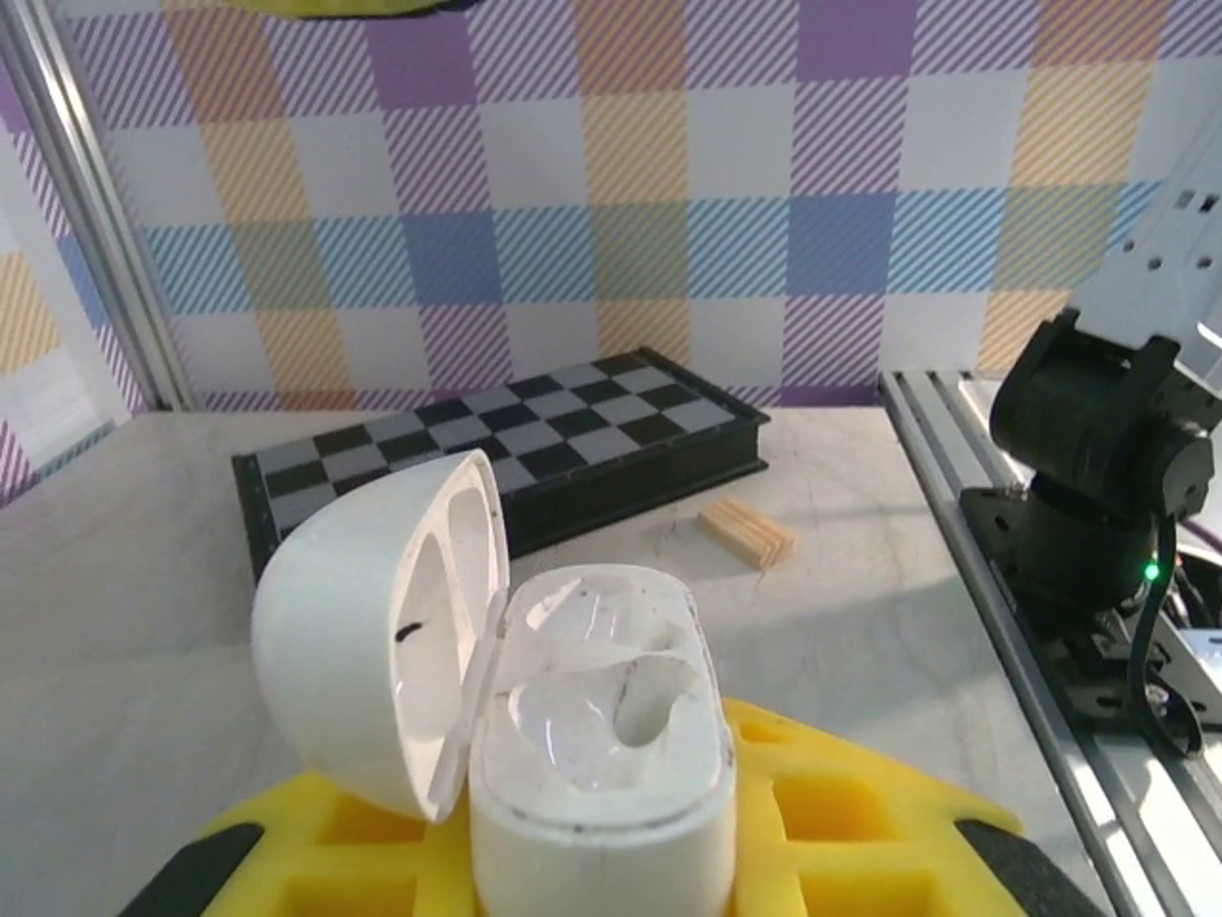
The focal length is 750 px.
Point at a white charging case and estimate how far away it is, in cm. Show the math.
Position in the image: (596, 757)
Endpoints: (310, 519), (732, 871)
Size in pixels = sqrt((732 - 310)^2 + (871 - 519)^2) = 550 px
Real size ≈ 4.2 cm
Distance = focal length * real size / size in pixels = 750 * 4.2 / 550 = 5.7 cm
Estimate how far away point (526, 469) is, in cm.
50.5
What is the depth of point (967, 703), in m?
0.36
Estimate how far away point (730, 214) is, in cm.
65.0
